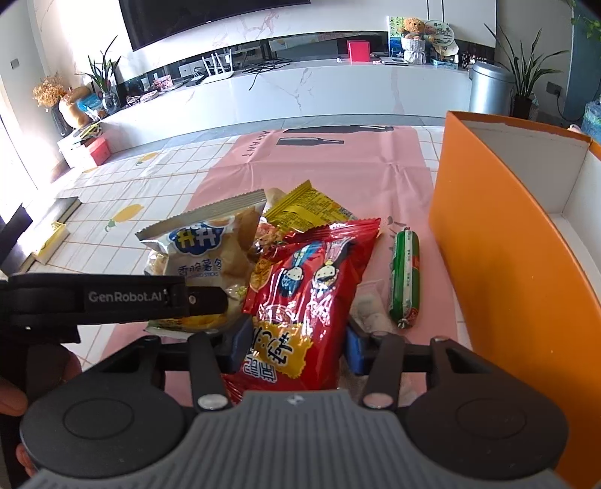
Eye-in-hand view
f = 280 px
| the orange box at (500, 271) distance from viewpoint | 13.5 cm |
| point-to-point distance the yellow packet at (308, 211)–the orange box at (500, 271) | 15.6 cm |
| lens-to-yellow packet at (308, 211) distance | 23.5 cm |
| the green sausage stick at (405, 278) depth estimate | 19.6 cm |
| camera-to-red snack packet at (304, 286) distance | 12.6 cm |
